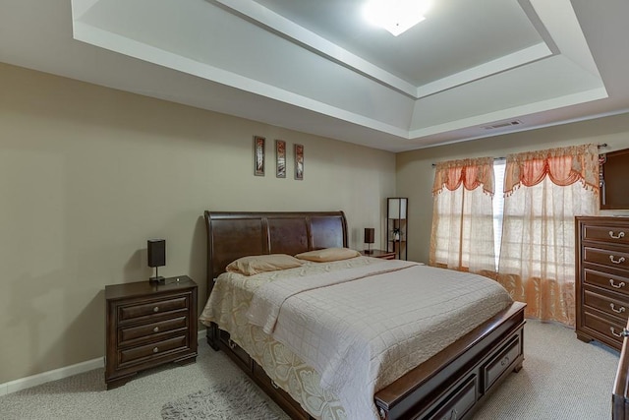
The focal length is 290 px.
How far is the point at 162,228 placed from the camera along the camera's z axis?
9.81ft

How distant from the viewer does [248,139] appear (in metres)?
3.61

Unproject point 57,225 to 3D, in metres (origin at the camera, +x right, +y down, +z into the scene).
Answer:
(-2.16, 0.13, 2.47)

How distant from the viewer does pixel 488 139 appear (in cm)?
429

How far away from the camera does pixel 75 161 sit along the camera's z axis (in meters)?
2.55

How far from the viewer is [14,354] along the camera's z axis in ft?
7.54

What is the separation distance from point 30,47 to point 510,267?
5.42m

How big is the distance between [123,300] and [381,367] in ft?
6.78

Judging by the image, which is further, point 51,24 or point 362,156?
point 362,156

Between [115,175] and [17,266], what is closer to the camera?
[17,266]

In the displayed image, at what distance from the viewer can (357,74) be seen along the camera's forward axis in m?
3.27

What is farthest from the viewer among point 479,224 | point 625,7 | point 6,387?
point 479,224

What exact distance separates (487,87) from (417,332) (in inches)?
121

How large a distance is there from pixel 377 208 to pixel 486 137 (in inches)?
77.5

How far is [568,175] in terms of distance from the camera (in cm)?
353

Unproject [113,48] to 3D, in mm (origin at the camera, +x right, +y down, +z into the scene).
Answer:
(-1433, -1149, 2094)

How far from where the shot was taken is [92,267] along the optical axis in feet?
8.61

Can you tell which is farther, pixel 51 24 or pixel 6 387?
pixel 6 387

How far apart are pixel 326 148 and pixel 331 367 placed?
3.42 m

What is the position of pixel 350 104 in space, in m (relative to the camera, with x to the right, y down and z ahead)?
(0.44, -1.28, 3.58)

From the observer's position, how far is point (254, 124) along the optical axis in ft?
12.0

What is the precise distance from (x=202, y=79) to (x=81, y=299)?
2.19m

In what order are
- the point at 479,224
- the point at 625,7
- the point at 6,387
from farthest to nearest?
the point at 479,224 > the point at 6,387 > the point at 625,7
